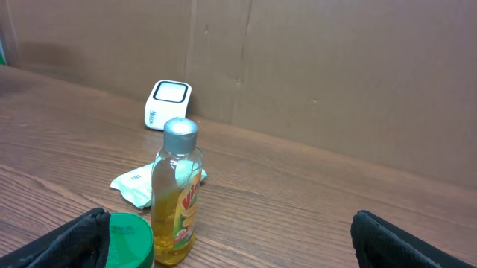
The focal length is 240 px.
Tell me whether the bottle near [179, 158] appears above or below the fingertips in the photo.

Above.

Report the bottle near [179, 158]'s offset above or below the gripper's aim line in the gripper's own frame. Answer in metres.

0.04 m down.

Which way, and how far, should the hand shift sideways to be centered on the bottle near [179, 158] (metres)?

0.05 m left.

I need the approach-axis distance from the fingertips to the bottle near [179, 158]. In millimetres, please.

Approx. 122 mm.

